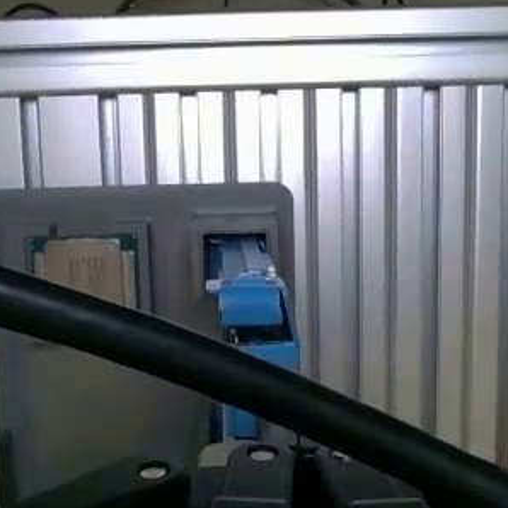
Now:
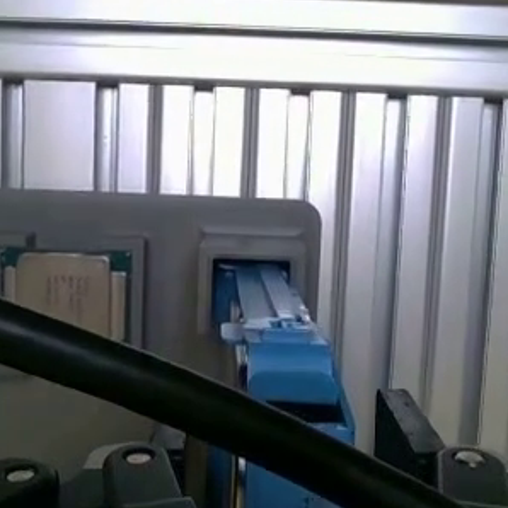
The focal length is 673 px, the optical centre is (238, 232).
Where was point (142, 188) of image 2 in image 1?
[142, 180]
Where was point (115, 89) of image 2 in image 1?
[114, 99]
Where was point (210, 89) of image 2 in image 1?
[193, 94]
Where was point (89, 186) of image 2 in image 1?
[98, 181]
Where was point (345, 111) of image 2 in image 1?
[307, 105]
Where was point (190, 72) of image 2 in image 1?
[175, 81]
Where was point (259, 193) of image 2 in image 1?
[240, 178]
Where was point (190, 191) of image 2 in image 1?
[182, 180]
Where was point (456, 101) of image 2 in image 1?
[400, 90]
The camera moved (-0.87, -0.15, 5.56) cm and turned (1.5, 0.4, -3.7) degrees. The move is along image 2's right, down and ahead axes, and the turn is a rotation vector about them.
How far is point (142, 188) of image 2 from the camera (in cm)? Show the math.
In image 1: (142, 180)
Lens distortion: small
Corrected for the turn = (142, 180) rotated by (-1.5, -0.4, 3.7) degrees = (140, 191)
Shift in y = 191 − 188 = 3 px, too small to triangulate
Depth by eye ≈ 27.9 cm
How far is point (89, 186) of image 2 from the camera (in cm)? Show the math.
In image 1: (98, 181)
Lens distortion: small
Corrected for the turn = (98, 181) rotated by (-1.5, -0.4, 3.7) degrees = (96, 190)
Shift in x = 96 − 89 = 7 px, too small to triangulate
Depth by eye ≈ 27.9 cm
